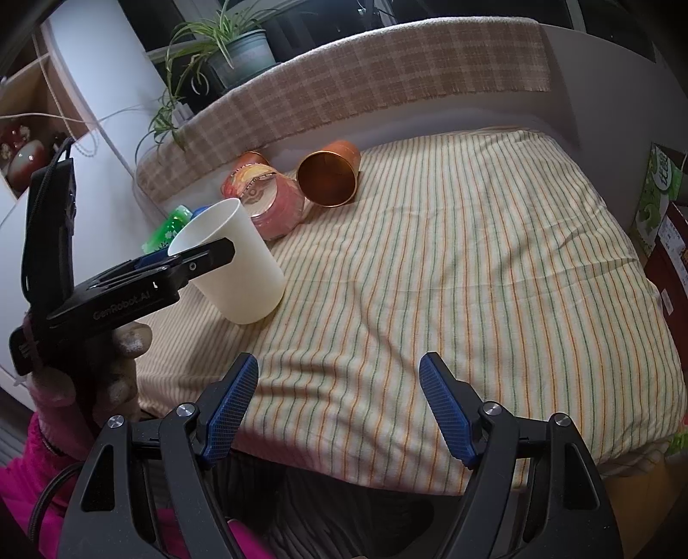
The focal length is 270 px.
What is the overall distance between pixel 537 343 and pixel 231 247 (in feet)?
0.682

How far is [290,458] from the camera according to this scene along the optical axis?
160 mm

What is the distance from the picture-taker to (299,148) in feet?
1.401

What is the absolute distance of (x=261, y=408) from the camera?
0.172m

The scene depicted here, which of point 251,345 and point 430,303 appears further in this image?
point 251,345

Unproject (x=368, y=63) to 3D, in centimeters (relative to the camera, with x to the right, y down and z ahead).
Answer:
(4.3, -32.2, 28.3)

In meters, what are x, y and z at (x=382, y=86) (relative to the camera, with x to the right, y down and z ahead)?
(0.064, -0.297, 0.310)

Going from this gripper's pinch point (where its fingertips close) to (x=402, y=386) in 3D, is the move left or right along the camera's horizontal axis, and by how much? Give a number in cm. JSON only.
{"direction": "right", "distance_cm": 3.7}

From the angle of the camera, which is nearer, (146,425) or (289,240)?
(146,425)

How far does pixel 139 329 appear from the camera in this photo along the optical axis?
144mm

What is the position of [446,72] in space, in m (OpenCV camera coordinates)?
(0.154, -0.308, 0.265)

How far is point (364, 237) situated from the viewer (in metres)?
0.251

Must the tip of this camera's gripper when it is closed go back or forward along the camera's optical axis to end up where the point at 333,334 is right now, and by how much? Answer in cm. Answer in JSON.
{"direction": "forward", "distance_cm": 6.4}

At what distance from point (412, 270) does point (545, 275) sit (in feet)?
0.347

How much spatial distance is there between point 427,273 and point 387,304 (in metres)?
0.040

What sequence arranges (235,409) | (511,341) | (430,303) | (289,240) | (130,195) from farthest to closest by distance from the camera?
(130,195), (289,240), (430,303), (511,341), (235,409)

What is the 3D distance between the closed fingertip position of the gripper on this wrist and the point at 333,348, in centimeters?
5.8

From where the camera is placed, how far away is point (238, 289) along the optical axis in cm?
19.7

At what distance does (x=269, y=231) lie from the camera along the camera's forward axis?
29.0 centimetres

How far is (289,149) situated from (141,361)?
42.2 cm

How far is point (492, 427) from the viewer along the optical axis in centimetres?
6.1

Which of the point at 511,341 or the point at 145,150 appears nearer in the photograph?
the point at 511,341

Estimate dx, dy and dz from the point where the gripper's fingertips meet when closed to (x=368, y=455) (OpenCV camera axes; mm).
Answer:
(16, 62, 1)

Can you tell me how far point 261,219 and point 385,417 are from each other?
23.1 cm

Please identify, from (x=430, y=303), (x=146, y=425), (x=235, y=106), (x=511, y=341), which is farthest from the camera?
(x=235, y=106)

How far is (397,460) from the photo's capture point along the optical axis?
0.121 metres

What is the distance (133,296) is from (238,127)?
437 millimetres
